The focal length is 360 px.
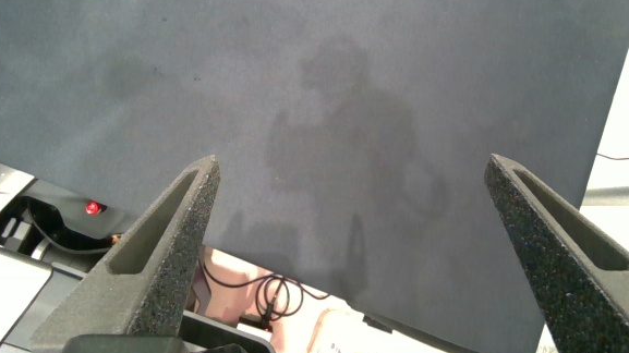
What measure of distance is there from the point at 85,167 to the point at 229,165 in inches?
4.46

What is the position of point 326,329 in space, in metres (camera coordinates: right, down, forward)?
(0.035, 0.441, 1.008)

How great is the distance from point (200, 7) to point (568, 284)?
1.072 feet

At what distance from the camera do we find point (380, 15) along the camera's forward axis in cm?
33.2

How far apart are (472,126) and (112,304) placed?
0.336 meters

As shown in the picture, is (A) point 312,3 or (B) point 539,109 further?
(B) point 539,109

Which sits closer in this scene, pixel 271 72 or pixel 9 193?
pixel 271 72

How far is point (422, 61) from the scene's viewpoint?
0.335 m

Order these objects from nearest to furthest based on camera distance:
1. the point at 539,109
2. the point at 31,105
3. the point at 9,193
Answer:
the point at 31,105 < the point at 539,109 < the point at 9,193

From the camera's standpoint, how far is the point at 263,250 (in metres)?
0.300

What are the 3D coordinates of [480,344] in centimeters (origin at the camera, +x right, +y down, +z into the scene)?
(15.3, 15.6, 32.0)

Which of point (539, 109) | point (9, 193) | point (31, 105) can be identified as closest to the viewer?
point (31, 105)

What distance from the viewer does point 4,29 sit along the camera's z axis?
28.6 centimetres

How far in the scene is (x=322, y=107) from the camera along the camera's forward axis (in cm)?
31.7

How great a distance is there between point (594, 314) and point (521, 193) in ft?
0.120

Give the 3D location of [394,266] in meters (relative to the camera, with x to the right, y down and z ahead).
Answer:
(0.071, 0.081, 0.315)

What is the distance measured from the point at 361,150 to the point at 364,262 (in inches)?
3.90

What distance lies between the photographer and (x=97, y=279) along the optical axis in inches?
2.95

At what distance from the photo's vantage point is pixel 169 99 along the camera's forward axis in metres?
0.299

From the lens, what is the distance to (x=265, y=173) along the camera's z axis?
0.305 meters

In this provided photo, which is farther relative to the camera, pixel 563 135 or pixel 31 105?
pixel 563 135

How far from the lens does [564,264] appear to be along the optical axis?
0.267 feet

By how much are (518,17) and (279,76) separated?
0.817ft
